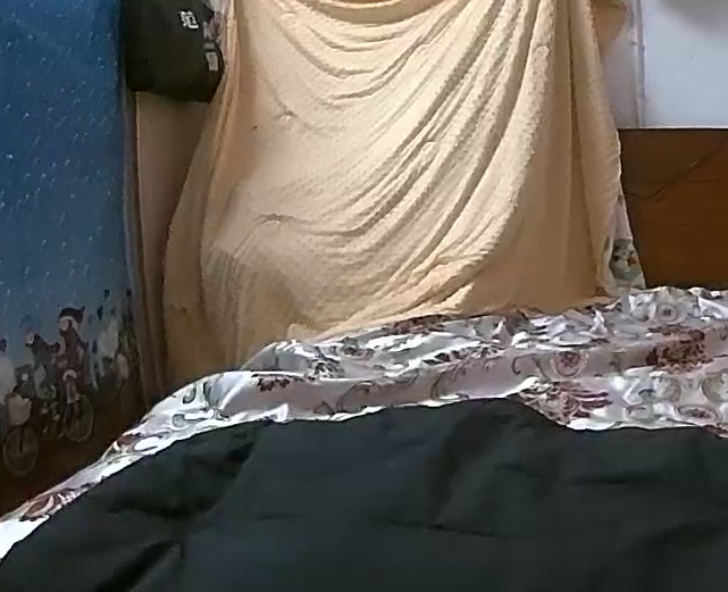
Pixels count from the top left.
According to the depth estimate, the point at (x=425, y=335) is 1.3 m from the camera.
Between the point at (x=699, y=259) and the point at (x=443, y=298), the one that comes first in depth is the point at (x=443, y=298).
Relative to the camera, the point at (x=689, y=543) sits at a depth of 0.3 m.
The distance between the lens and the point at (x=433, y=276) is 1.6 m.
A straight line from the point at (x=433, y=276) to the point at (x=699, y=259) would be 0.8 m long.
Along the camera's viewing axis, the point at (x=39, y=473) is 1.2 m out.
